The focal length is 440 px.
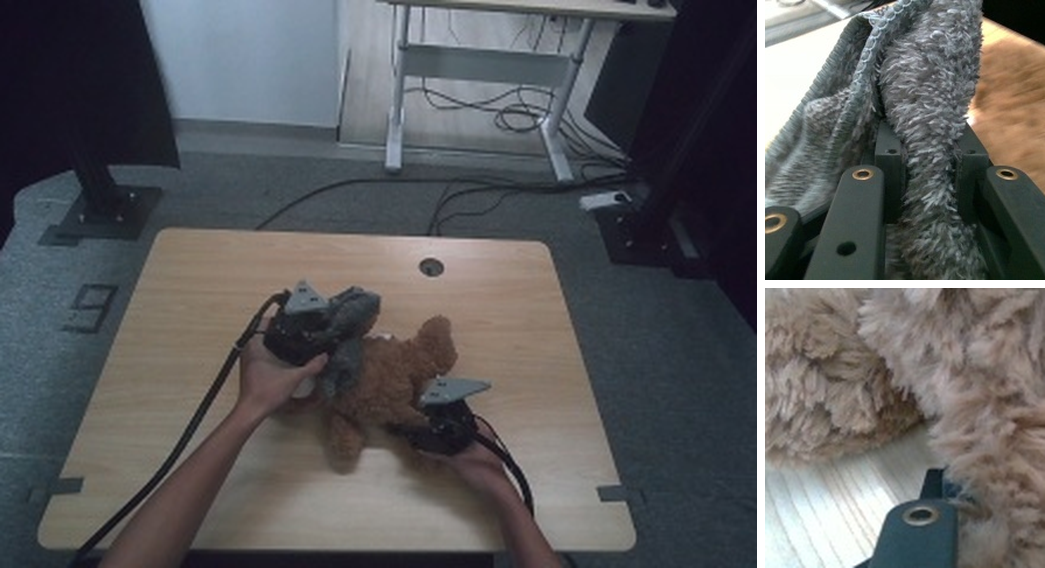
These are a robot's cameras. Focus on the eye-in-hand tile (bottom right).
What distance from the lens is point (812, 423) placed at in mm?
137

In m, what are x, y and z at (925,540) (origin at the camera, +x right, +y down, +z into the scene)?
(0.003, 0.018, 0.070)

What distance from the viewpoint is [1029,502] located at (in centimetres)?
6.8

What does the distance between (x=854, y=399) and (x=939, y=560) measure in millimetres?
82

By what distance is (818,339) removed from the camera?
0.438ft

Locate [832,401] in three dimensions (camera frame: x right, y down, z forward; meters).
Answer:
(-0.020, -0.008, 0.137)

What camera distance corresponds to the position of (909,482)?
0.423ft

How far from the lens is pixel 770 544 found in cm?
14.4

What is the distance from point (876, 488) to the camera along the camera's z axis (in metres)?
0.14

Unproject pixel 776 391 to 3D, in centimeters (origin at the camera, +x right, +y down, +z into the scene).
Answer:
(-3.5, -1.0, 13.2)

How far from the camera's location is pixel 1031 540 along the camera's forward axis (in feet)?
0.22

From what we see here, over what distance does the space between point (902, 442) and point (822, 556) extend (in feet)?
0.14

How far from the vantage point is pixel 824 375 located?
138 millimetres

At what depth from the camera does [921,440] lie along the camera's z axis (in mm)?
145
